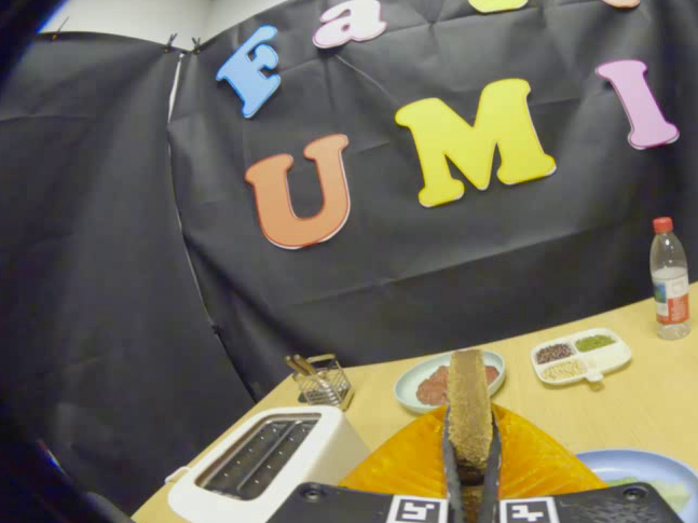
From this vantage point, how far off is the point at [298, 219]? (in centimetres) Estimated at 94.4 centimetres.
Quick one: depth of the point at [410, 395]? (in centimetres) Its depth is about 55.8 centimetres.
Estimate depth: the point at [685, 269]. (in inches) 13.6 inches from the camera.
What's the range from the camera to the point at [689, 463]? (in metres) About 0.147 metres.
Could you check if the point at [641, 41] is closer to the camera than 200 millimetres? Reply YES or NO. NO
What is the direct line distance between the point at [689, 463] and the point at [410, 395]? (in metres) Roughly 0.454 metres in a straight line.
